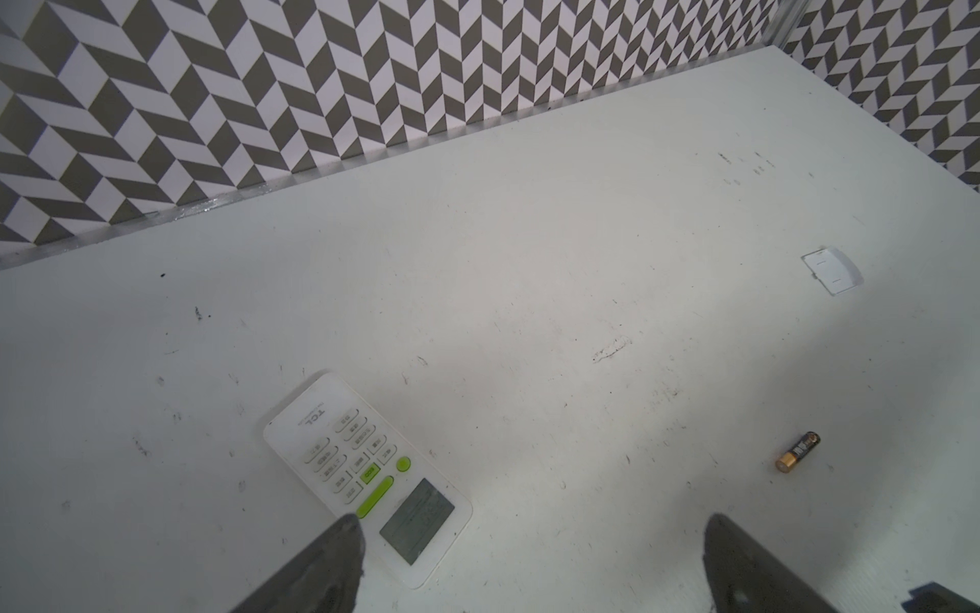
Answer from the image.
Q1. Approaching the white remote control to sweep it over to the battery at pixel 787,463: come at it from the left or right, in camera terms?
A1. left

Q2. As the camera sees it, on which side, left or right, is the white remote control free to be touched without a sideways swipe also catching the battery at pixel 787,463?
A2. left

